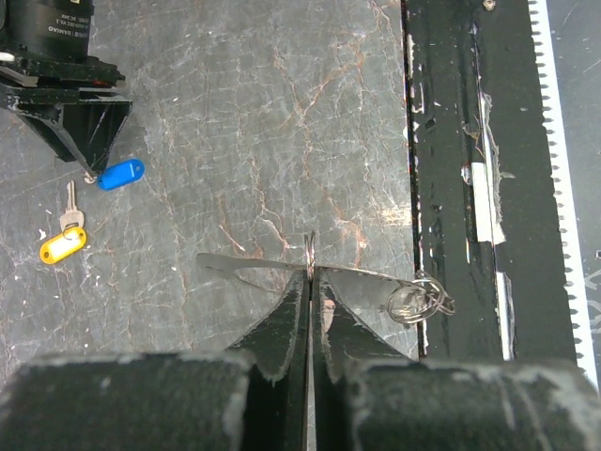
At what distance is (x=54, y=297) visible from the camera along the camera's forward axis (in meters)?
0.381

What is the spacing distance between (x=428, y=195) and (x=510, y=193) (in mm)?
67

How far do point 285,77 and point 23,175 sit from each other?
0.279 meters

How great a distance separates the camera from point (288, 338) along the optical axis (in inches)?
3.41

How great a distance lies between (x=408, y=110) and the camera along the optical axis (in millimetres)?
371

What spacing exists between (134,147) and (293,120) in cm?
15.8

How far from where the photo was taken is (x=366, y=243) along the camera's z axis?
0.346m

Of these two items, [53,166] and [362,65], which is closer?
[362,65]

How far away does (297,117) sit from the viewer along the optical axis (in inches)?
15.02

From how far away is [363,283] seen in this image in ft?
1.115

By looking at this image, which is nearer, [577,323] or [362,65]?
[577,323]

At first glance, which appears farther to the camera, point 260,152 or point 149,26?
point 149,26

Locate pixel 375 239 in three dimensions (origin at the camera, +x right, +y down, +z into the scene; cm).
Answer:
(6.4, 1.2, 34.5)

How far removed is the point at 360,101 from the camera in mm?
375

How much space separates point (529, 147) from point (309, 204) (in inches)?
7.69

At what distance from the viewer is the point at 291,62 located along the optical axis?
0.395 m

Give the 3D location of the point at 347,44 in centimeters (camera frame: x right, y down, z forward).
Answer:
(4.6, -17.5, 39.0)
